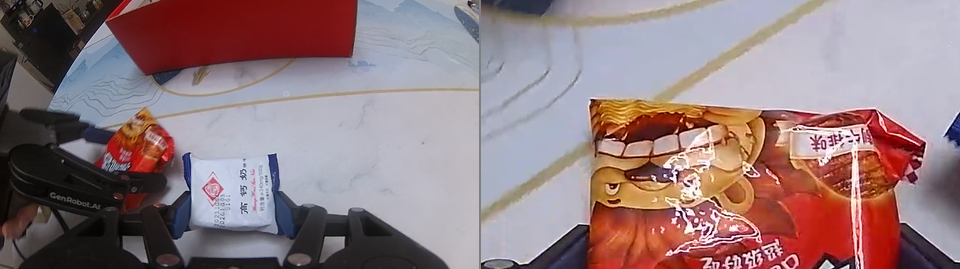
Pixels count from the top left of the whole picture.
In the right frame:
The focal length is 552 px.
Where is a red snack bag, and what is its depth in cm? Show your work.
Position in the image: (741, 238)
Endpoints: (589, 249), (897, 262)
Size in pixels = √((897 - 589)² + (262 - 249)²) = 308 px
Physical size ≈ 7.7 cm
Distance from the camera = focal length · physical size / size in pixels = 552 · 7.7 / 308 = 13.8 cm
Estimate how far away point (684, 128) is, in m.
0.143
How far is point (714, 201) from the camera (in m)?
0.134
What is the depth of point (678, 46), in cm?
18.9
